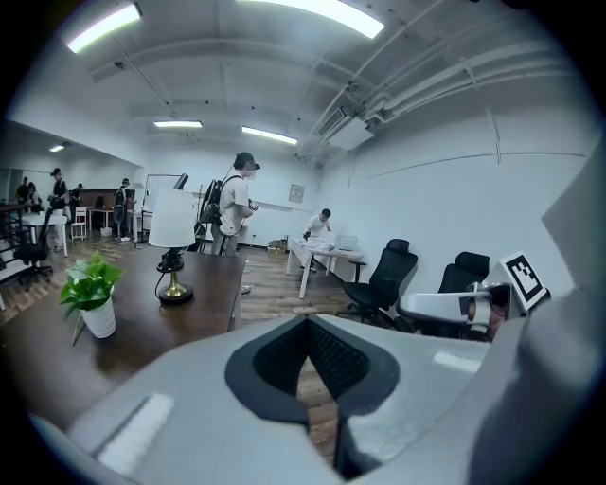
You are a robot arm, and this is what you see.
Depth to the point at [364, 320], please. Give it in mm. 1647 mm
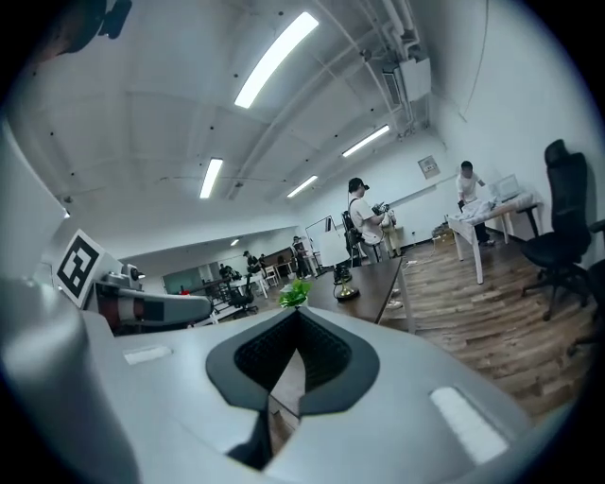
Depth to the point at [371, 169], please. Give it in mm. 3708 mm
